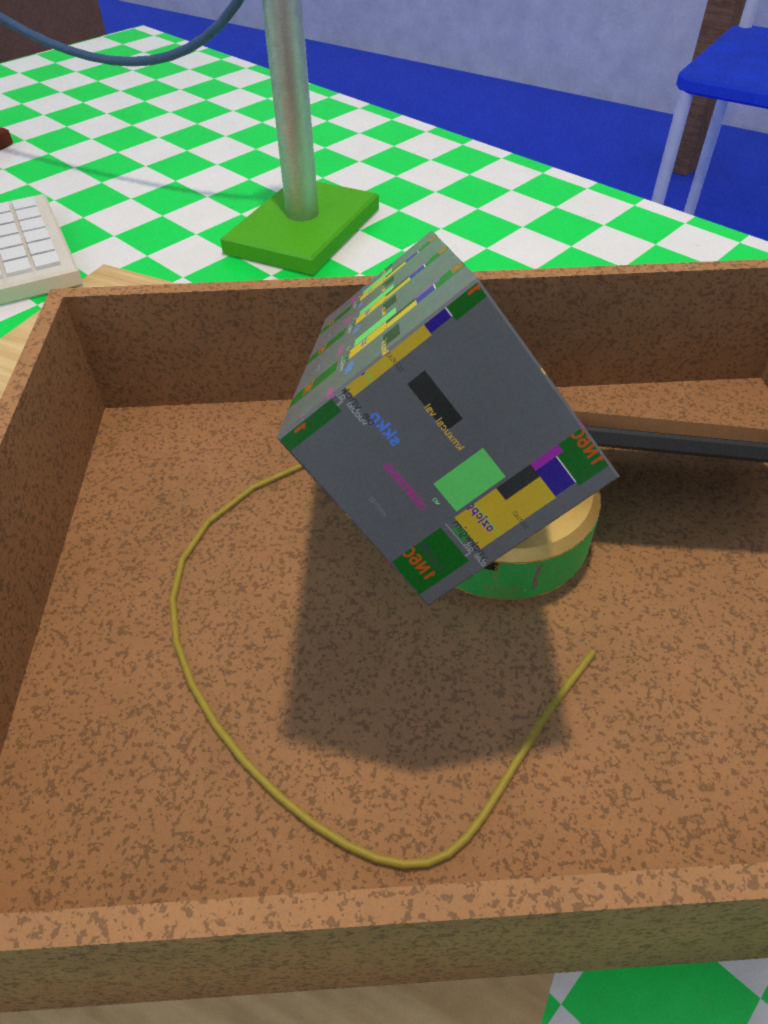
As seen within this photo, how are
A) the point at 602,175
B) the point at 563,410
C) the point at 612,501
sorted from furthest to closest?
the point at 602,175, the point at 612,501, the point at 563,410

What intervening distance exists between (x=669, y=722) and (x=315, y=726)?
0.458ft

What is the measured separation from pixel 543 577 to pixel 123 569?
0.631 ft

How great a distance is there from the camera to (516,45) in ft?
8.844

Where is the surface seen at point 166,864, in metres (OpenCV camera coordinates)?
(-0.076, 0.123, 0.258)

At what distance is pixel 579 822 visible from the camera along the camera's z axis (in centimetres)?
26.6

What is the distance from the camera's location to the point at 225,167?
2.126 feet

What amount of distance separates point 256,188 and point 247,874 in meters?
0.542

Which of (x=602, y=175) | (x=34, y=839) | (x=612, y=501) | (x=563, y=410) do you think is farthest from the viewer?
(x=602, y=175)

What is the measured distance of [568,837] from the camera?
0.262 meters

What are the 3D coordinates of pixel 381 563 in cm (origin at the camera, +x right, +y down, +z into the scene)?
(-0.1, 2.4, 34.6)

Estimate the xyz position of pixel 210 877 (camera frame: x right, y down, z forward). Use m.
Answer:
(-0.060, 0.126, 0.255)

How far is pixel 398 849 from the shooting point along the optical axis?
260 millimetres

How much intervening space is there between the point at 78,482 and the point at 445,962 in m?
0.280

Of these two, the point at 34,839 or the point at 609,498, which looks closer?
the point at 34,839

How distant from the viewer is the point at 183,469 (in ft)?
1.280

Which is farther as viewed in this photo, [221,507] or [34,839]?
[221,507]

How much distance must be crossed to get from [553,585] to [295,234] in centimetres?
34.2

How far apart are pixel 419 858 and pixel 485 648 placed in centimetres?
9.1

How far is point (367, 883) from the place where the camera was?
0.830 feet

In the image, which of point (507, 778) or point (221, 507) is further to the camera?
point (221, 507)

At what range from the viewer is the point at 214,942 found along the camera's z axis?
183 millimetres

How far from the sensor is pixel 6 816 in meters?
0.270
